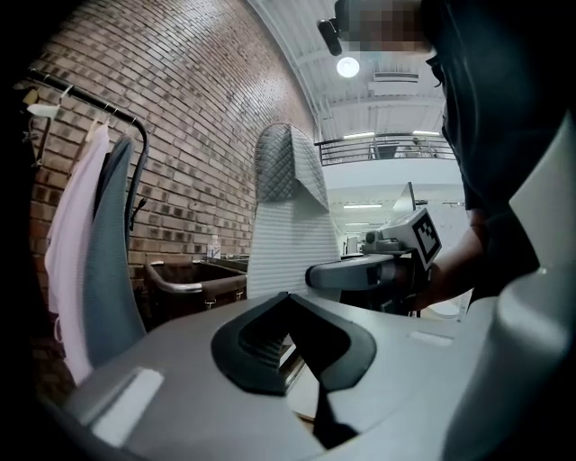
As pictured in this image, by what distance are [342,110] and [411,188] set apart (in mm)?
4156

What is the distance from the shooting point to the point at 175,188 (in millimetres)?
566

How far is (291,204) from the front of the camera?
0.15 metres

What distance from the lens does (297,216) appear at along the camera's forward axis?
0.15 m

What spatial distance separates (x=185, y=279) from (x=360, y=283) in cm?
77.2

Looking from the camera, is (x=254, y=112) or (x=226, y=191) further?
(x=254, y=112)

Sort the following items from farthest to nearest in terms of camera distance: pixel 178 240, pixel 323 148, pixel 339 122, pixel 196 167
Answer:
pixel 339 122
pixel 323 148
pixel 196 167
pixel 178 240

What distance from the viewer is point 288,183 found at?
0.15 meters

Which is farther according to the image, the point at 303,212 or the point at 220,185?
the point at 220,185

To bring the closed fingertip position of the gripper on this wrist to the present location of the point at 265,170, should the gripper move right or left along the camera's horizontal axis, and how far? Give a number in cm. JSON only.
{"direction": "left", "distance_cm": 3.5}

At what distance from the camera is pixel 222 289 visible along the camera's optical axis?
330mm

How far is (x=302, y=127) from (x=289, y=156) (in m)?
3.21

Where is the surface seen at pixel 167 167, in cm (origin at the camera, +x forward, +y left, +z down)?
(51.8, 60.3, -30.7)

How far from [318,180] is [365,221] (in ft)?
18.71

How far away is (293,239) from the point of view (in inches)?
5.67

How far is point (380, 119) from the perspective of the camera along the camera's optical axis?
317.4 centimetres

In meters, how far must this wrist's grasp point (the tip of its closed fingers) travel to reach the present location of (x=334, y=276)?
0.04

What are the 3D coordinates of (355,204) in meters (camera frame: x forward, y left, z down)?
(3.854, -2.044, -0.731)

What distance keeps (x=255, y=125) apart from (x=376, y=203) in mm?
3892

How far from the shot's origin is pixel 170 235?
0.55 metres

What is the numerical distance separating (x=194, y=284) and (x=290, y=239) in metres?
0.29

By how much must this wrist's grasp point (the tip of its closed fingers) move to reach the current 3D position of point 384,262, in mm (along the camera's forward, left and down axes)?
(25, -104, -15)

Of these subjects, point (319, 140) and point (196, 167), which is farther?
point (319, 140)

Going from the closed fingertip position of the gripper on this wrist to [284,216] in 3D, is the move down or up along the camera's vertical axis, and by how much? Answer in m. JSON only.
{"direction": "up", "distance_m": 0.067}

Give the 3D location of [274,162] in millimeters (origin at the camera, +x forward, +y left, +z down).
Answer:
(159, 16, -83)

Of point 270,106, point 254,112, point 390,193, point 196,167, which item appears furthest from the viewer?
point 390,193

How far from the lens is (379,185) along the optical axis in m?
2.50
